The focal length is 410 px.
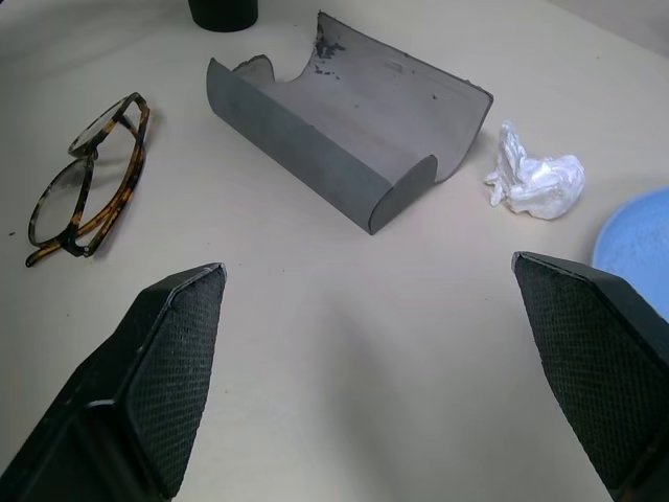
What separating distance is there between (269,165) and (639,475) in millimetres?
229

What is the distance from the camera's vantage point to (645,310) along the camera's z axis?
0.066m

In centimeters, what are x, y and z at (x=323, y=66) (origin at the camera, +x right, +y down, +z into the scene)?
(-0.5, -14.7, 32.8)

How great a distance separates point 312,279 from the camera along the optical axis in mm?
203

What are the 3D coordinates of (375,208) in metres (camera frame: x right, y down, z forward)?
(0.023, -0.022, 0.212)

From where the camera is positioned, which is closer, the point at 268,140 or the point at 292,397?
the point at 292,397

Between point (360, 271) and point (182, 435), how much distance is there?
145 millimetres

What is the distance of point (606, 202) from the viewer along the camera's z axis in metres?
0.244

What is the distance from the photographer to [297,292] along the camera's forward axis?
0.198m

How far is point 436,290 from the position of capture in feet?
0.665

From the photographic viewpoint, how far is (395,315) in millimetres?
193

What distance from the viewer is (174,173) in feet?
0.809

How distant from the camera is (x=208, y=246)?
21.4cm

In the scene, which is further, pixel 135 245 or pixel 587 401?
pixel 135 245

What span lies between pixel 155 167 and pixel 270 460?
180mm

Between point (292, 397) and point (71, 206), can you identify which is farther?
point (71, 206)

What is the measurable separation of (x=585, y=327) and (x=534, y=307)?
0.019m

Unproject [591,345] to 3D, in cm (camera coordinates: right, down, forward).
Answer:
(4.5, 1.6, 7.1)

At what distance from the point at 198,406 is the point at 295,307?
0.378 ft

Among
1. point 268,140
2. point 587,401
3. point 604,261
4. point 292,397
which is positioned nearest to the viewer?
point 587,401

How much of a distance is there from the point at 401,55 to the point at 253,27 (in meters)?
0.163

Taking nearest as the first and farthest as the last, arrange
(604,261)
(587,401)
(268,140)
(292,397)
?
1. (587,401)
2. (292,397)
3. (604,261)
4. (268,140)

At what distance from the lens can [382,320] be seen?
0.626 feet
